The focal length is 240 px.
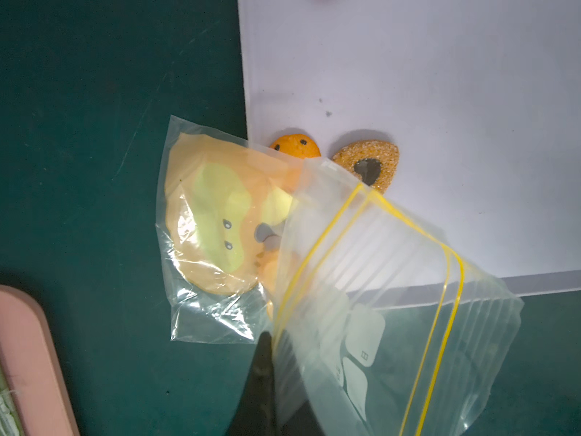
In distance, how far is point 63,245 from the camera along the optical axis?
17.8cm

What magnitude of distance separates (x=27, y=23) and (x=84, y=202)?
11.0 cm

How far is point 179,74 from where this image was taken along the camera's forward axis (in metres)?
0.159

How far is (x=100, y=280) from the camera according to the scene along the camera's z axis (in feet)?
0.622

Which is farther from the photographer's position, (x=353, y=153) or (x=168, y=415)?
(x=168, y=415)

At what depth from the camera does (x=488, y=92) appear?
0.189 metres

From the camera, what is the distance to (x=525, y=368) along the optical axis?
274 millimetres

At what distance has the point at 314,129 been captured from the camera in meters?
0.178

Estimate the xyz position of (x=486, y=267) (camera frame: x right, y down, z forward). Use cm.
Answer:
(17.2, 4.0, 23.1)

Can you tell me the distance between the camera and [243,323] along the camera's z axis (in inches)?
8.38

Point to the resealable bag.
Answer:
[360,279]

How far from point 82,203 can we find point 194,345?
14.3cm

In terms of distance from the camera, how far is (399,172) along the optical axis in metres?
0.196

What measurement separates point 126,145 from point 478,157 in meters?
0.266

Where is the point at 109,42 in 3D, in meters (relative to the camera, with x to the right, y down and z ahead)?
(-0.119, -0.108, 0.148)

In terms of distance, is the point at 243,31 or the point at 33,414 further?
the point at 33,414

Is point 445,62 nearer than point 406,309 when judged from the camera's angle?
Yes

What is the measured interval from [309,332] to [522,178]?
22.4 cm
